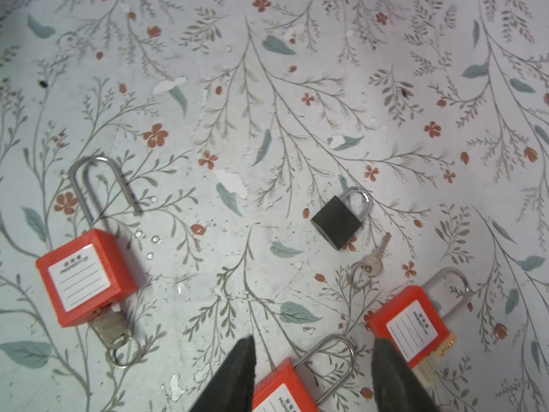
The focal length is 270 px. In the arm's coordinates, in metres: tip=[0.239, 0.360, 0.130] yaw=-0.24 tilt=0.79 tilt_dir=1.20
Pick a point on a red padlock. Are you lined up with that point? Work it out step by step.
Red padlock: at (406, 321)
Spot straight below the gripper: (292, 321)
Gap right in the image: about 0.080 m
Gap up in the image: about 0.000 m
Image right, in the arm's axes = (cos(yaw), sin(yaw)) = (cos(-0.24), sin(-0.24)) = (0.971, -0.238)
Image up, in the arm's axes = (-sin(yaw), cos(yaw)) = (0.238, 0.971)
Move = gap right * image right + gap up * image up = 0.080 * (0.971, -0.238) + 0.000 * (0.238, 0.971) = (0.078, -0.019) m
Target = tip + move = (0.239, 0.360) + (0.078, -0.019) = (0.317, 0.341) m
Length of the move = sqrt(0.078^2 + (-0.019)^2) = 0.080 m
Lined up (within 0.02 m)? 0.080 >= 0.02, so no
